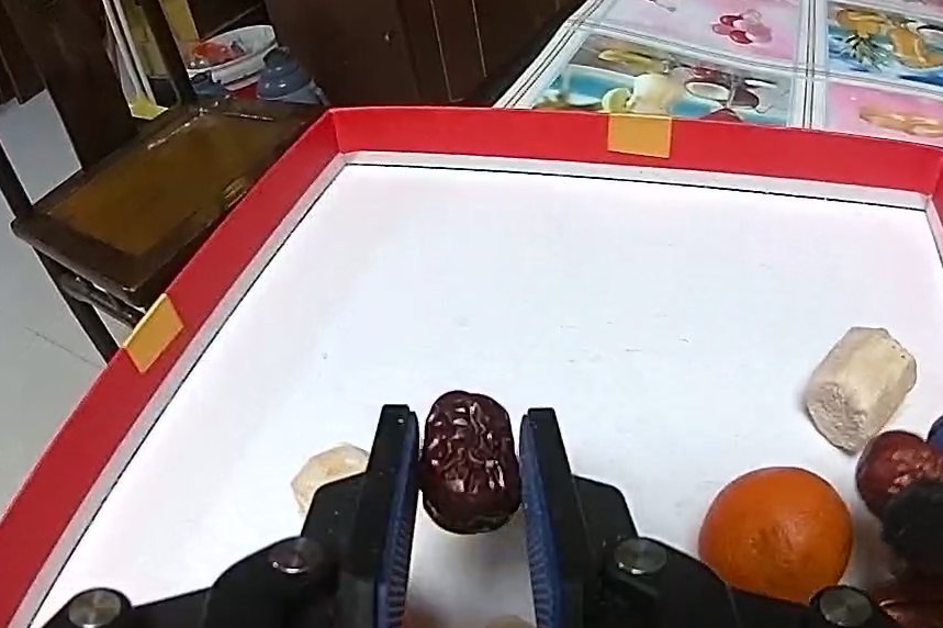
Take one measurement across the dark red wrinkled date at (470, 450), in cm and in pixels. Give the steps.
Actual span ≈ 2.5 cm
Edge pixels: (470, 392), (470, 534)
Span in the image = 534 − 392 = 142 px
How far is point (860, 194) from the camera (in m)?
0.230
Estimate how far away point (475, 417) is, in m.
0.117
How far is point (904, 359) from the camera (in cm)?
14.6
